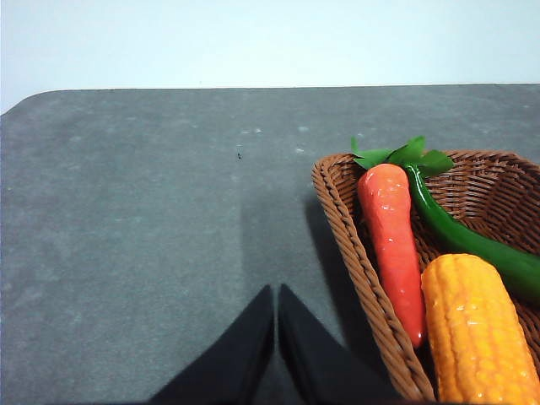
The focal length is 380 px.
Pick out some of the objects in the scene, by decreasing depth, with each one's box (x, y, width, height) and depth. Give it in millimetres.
brown wicker basket: [312, 150, 228, 250], 350 mm
red carrot: [358, 164, 67, 184], 293 mm
yellow corn cob: [422, 254, 118, 151], 179 mm

